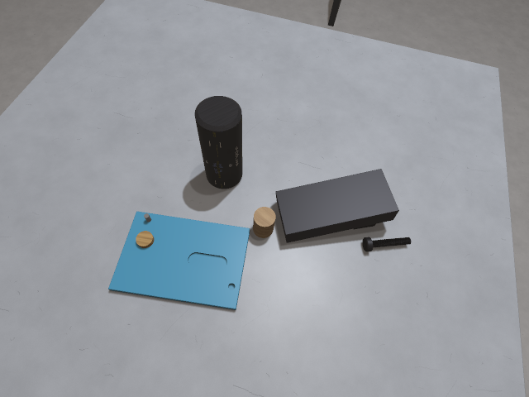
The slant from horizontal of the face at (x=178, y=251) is 0°.
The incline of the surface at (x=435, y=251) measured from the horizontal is 0°.
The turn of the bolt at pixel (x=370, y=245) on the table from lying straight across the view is 6°.
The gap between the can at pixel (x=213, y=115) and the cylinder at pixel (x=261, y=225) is 6 centimeters.
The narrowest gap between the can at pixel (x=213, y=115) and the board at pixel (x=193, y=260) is 6 centimeters.
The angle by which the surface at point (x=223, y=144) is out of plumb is 0°.
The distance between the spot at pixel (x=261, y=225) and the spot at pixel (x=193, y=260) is 10 centimeters.
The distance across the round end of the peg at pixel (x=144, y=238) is 2 centimeters.
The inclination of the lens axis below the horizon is 62°.
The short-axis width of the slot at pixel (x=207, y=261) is 2 centimeters.
